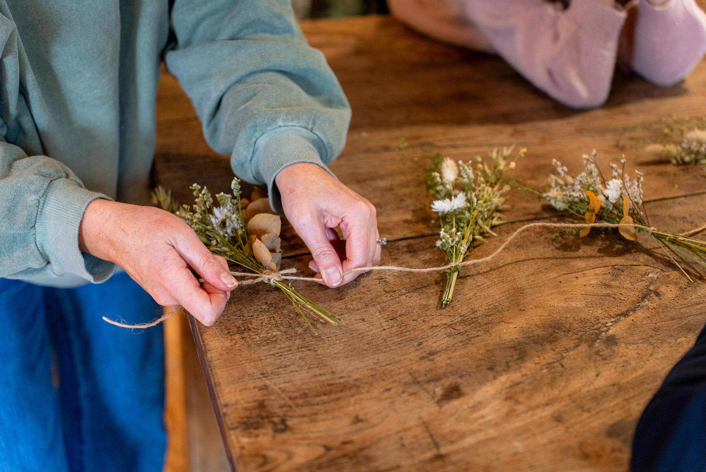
The estimated depth of the ribbed sweater cuff seen at column 66, row 232 from the camera is 50.9 centimetres.
Relative to the camera, the dried flower bundle seen at column 241, row 236 sits at a depth of 59.5 centimetres.
Seen from the camera, the spot at pixel column 671, row 120 lies at a depth of 83.0 centimetres.
The spot at pixel column 379, row 131 has a depth from the camera of 81.1 centimetres.
